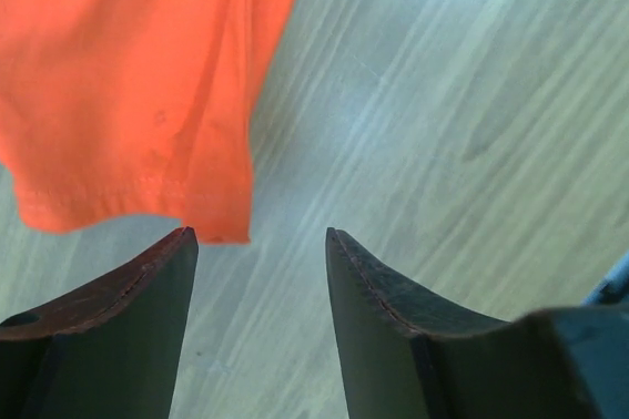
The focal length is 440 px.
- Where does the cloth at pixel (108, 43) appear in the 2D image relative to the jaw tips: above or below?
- above
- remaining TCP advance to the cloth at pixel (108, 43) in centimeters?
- 6.7 centimeters
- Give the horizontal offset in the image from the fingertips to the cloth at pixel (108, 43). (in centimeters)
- 5.9 centimeters left
